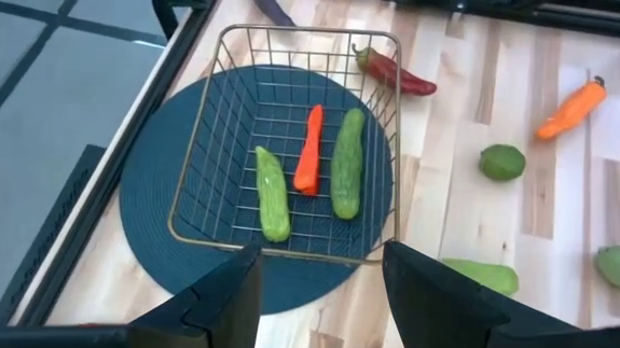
Operator: Say whether the cucumber @ column 347, row 156 is left of the gripper.
Robot: No
Operator: How far must I push the gripper forward so the fingertips line up with the cucumber @ column 347, row 156? Reply in plain English.
Robot: The gripper's remaining advance to be level with the cucumber @ column 347, row 156 is 34.9 centimeters.
